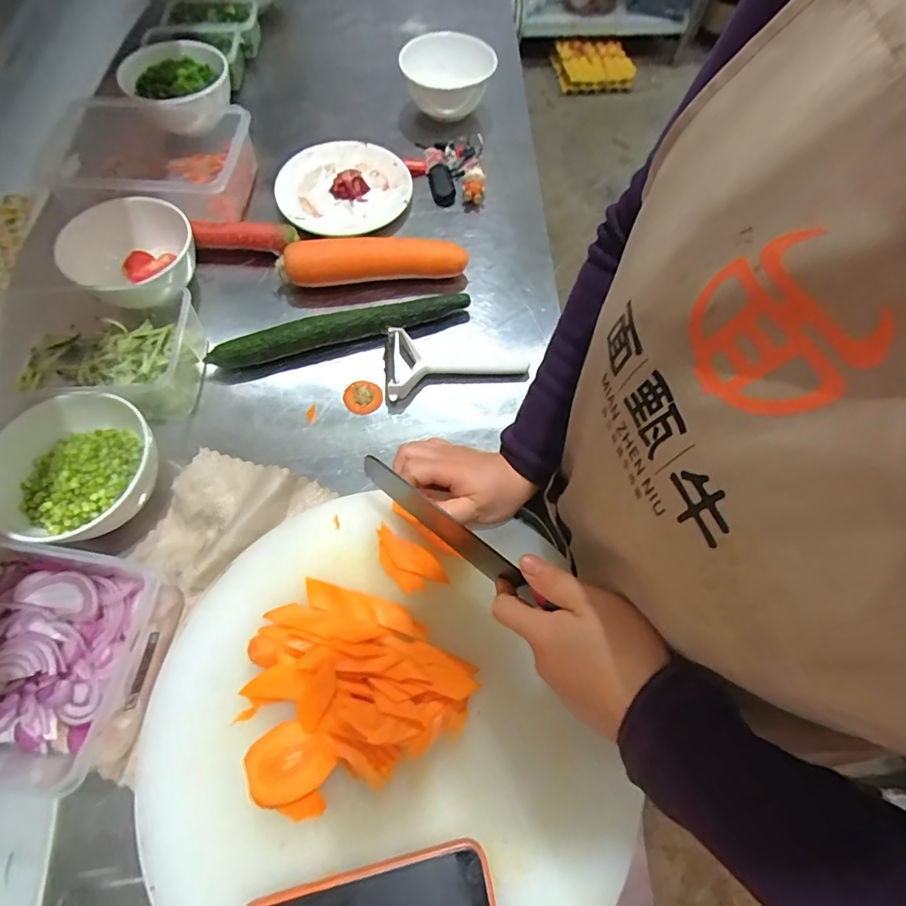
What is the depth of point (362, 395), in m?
0.511
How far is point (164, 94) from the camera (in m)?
0.629
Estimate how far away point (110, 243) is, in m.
0.507
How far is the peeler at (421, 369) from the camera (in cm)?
52.3
